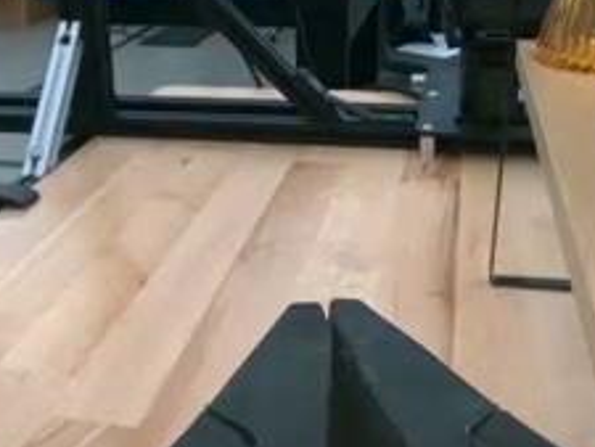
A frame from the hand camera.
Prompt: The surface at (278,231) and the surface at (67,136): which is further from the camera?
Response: the surface at (67,136)

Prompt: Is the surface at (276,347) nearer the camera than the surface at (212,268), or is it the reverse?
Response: the surface at (276,347)

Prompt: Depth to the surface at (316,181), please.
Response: about 26.9 in

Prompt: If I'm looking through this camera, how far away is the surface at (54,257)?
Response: about 22.2 in

